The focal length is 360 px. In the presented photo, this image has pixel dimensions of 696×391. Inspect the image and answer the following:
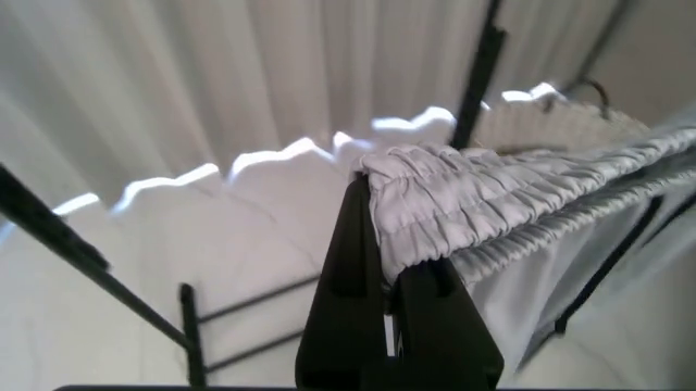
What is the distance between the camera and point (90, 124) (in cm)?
110.5

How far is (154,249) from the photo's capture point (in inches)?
45.85

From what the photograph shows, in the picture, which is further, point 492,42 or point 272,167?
point 272,167

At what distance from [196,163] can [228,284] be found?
0.51m

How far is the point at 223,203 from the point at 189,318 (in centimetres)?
43.6

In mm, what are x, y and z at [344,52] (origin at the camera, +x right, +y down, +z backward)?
(-6, -485, -1175)

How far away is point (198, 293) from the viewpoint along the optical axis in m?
1.07

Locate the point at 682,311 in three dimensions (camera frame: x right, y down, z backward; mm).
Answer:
(974, 331, -1014)

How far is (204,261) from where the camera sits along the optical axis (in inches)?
44.72

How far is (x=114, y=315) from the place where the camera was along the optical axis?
1.03 m

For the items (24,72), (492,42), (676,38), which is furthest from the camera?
(676,38)

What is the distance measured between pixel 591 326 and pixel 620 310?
0.380ft

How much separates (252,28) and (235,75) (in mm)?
167

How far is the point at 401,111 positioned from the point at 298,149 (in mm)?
462

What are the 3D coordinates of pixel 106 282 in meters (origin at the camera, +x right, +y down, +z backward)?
(-0.417, 0.150, -0.605)

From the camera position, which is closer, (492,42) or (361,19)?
(492,42)

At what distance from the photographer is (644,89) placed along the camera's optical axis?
4.017ft

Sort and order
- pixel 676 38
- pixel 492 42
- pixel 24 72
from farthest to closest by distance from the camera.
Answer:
1. pixel 676 38
2. pixel 24 72
3. pixel 492 42

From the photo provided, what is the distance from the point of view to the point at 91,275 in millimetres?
580

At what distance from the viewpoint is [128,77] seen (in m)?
1.02

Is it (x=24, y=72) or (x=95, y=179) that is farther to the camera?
(x=95, y=179)

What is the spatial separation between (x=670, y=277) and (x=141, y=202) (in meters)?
1.78

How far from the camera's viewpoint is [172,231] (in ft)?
3.96
